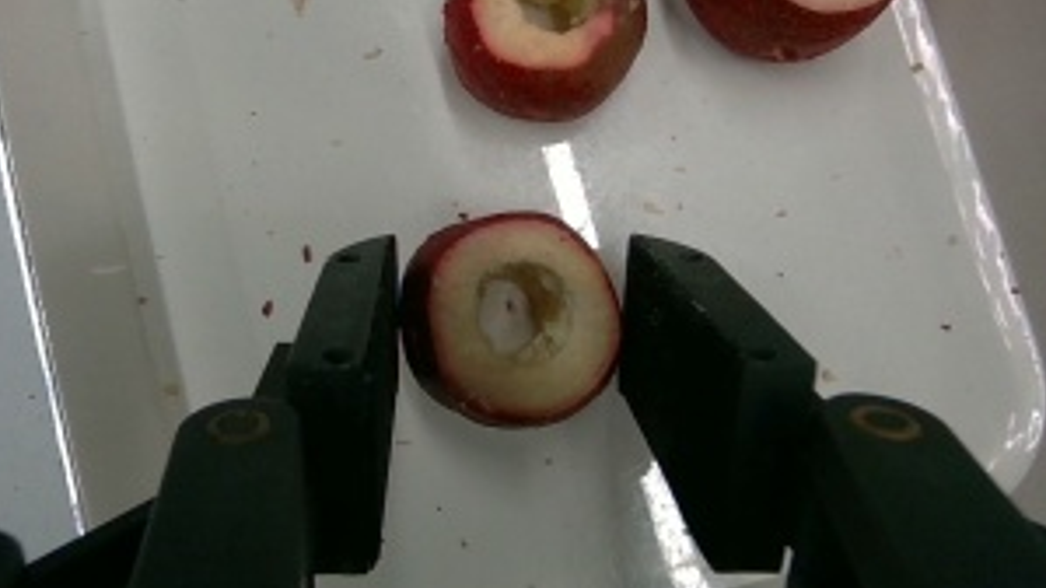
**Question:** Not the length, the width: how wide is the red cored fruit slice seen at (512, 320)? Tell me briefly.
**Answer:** My estimate is 25 millimetres.

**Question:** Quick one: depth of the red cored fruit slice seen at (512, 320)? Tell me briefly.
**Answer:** Roughly 86 millimetres.

